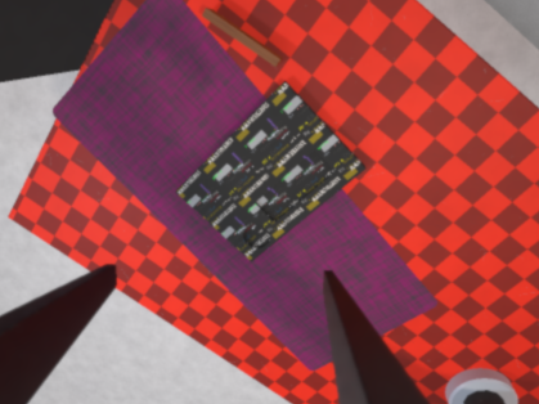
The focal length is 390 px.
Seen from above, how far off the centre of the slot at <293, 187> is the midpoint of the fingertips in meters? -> 0.07 meters
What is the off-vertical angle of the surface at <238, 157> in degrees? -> 90 degrees
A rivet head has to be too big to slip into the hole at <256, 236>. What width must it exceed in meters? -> 0.03 meters
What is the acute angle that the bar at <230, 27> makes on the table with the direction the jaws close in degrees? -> 32 degrees
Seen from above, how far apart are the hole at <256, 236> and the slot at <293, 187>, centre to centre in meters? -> 0.08 meters
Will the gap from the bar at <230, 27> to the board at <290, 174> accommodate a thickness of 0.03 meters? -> No
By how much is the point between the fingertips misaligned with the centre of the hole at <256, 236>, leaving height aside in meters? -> 0.15 meters
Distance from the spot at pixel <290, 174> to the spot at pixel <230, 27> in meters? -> 0.17 meters
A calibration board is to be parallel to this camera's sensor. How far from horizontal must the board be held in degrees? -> 25 degrees
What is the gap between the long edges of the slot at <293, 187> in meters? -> 0.03 meters
